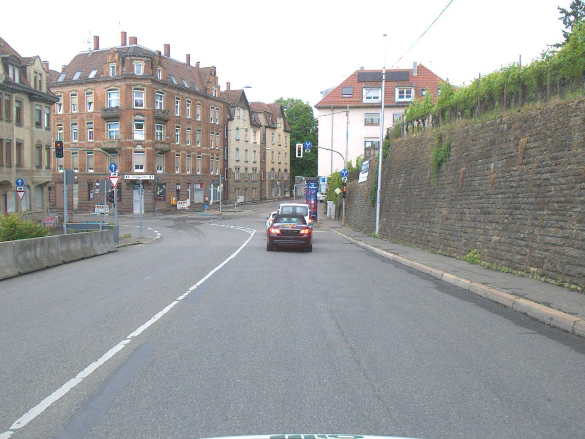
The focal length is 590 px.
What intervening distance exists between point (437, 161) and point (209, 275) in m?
11.6

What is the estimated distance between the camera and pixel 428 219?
888 inches

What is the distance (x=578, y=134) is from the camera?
11.9 m

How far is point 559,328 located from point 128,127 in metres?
66.0

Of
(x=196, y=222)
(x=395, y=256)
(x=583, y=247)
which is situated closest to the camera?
(x=583, y=247)

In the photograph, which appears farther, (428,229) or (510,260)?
(428,229)

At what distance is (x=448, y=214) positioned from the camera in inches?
788

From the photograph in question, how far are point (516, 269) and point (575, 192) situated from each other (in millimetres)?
2628

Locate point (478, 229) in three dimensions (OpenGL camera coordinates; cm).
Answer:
(526, -27, -1676)

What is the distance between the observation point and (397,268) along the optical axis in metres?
17.0

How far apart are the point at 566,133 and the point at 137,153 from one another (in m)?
62.4

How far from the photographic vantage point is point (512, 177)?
1507cm

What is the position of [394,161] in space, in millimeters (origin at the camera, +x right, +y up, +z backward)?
(5602, 3058, -32587)

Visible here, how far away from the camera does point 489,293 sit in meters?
11.3

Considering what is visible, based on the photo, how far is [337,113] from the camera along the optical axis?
71884 millimetres

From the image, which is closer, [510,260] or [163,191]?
[510,260]

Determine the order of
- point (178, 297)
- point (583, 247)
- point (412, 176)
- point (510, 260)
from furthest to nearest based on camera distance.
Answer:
1. point (412, 176)
2. point (510, 260)
3. point (583, 247)
4. point (178, 297)

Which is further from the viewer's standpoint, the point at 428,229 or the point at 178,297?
the point at 428,229

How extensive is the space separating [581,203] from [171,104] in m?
68.9

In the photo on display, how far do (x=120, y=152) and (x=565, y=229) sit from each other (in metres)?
64.7

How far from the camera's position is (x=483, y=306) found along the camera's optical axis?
1030 centimetres

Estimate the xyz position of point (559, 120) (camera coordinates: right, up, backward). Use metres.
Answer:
(5.84, 2.05, -12.96)

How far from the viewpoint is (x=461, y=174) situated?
63.5 feet
